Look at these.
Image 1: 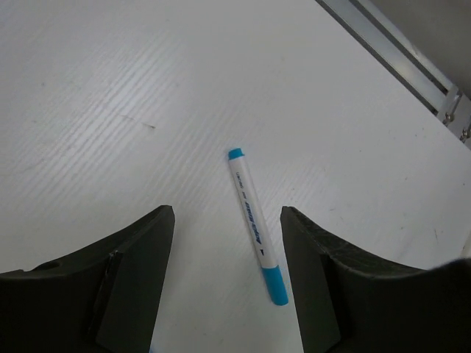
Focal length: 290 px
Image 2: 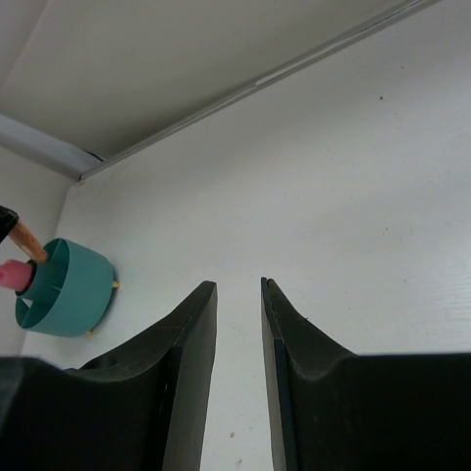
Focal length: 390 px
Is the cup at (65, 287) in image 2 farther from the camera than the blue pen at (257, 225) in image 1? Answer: yes
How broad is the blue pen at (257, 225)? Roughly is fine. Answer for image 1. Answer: around 14 millimeters
